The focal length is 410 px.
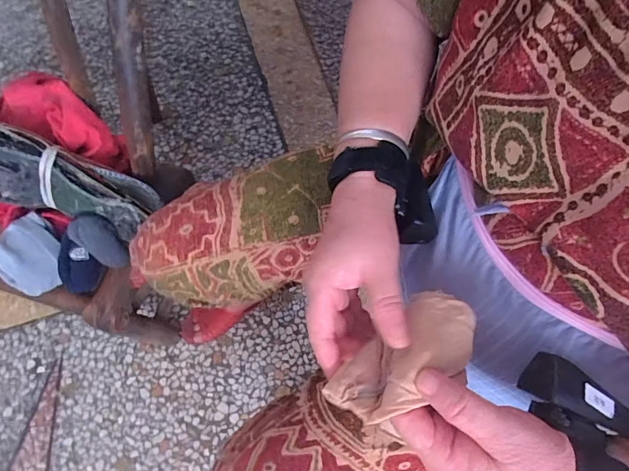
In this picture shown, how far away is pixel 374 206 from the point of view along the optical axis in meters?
0.27

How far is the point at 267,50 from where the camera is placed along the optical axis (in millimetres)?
1094

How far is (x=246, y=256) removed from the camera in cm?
41.1

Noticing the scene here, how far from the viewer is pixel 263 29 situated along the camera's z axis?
1121 millimetres

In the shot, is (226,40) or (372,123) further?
(226,40)

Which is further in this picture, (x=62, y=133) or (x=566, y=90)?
(x=62, y=133)

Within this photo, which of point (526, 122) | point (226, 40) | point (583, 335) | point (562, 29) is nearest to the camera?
point (562, 29)

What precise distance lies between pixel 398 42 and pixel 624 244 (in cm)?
22.7

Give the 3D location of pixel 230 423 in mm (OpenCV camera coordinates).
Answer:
(-161, 363, 796)

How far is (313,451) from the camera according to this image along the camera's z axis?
1.119ft

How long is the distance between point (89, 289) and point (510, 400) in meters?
0.54

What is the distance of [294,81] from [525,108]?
87.1cm

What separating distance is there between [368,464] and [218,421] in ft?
1.76

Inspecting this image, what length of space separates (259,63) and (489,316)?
968mm

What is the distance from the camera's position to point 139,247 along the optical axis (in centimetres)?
41.7

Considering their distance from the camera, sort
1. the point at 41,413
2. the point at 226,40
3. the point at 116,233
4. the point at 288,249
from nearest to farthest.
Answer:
the point at 288,249 < the point at 116,233 < the point at 41,413 < the point at 226,40

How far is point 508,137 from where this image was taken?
26.3cm

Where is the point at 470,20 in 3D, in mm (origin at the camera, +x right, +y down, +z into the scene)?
(108, -149, 272)

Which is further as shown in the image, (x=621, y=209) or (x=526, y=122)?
(x=526, y=122)

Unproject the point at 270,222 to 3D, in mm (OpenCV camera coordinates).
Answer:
(-44, -13, 414)

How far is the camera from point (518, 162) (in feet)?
0.88

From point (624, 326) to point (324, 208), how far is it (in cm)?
27.5

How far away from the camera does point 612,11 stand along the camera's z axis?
0.20m
